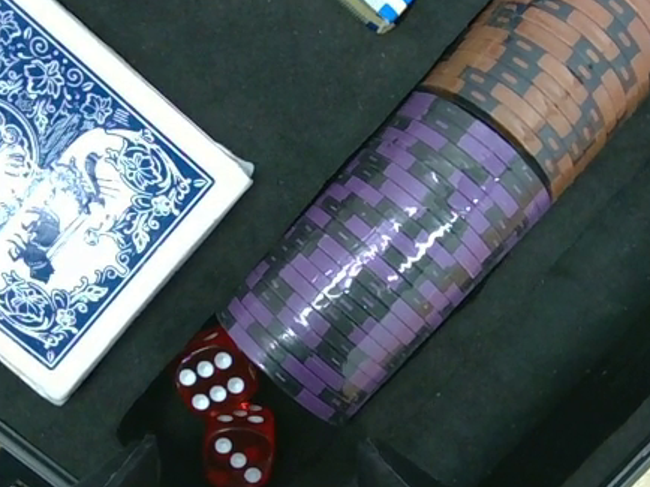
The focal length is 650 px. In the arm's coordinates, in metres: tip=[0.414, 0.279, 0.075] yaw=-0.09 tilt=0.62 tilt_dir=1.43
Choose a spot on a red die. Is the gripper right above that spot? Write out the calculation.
Red die: at (240, 444)
Going straight down, the gripper lands at: (255, 429)
Error right in the image ≈ -0.004 m
Error up in the image ≈ -0.003 m
Image right, in the arm's axes = (cos(yaw), sin(yaw)) = (cos(-0.09), sin(-0.09)) = (0.996, -0.090)
Image up, in the arm's axes = (-sin(yaw), cos(yaw)) = (0.090, 0.996)
Move = error right × image right + error up × image up = -0.004 × (0.996, -0.090) + (-0.003) × (0.090, 0.996) = (-0.004, -0.003) m
Target = tip + move = (0.414, 0.279) + (-0.004, -0.003) = (0.410, 0.276) m
Distance to move = √((-0.004)² + (-0.003)²) = 0.005 m
Lined up (within 0.02 m)? 0.005 < 0.02, so yes
